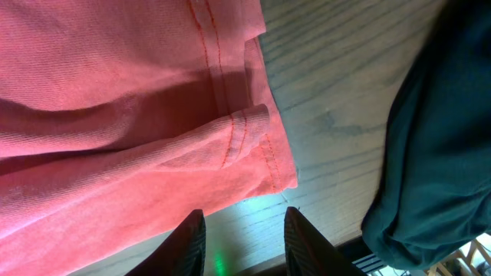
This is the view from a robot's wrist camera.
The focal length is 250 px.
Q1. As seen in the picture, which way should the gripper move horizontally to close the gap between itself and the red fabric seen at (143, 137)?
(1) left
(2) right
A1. 1

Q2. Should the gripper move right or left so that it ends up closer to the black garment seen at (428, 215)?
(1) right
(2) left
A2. 1

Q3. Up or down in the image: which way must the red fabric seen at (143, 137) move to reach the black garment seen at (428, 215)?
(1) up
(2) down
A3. 2

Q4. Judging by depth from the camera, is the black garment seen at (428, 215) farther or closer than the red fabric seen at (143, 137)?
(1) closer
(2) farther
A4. 2

